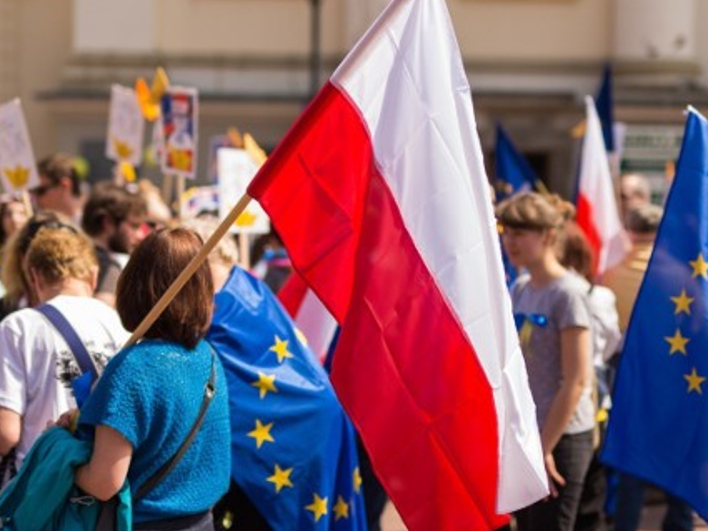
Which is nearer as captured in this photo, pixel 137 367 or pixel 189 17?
pixel 137 367

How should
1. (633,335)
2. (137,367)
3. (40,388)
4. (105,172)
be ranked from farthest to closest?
(105,172)
(633,335)
(40,388)
(137,367)

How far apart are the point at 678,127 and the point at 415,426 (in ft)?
53.2

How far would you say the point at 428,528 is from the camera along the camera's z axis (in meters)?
3.98

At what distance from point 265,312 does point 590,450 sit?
53.3 inches

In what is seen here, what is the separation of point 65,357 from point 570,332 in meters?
1.86

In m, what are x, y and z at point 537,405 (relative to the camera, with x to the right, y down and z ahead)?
(0.66, 0.50, 5.43)

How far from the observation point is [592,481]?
20.5ft

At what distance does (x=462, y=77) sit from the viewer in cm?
403

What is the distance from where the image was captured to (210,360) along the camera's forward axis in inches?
153

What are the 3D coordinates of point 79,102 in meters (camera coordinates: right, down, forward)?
(-3.71, -2.21, 20.24)

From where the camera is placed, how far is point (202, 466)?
385cm

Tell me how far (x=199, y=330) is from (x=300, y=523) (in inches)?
54.9

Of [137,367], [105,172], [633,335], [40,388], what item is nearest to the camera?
[137,367]

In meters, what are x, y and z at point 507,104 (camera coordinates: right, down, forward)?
(2.11, -2.22, 20.79)

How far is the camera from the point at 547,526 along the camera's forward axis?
5340mm

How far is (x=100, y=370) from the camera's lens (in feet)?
14.5

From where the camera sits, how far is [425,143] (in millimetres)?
3983

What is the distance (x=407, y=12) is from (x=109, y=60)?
668 inches

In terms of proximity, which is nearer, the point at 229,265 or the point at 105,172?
the point at 229,265

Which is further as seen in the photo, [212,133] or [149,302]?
[212,133]

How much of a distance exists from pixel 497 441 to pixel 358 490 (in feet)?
4.73

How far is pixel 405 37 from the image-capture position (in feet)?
13.0
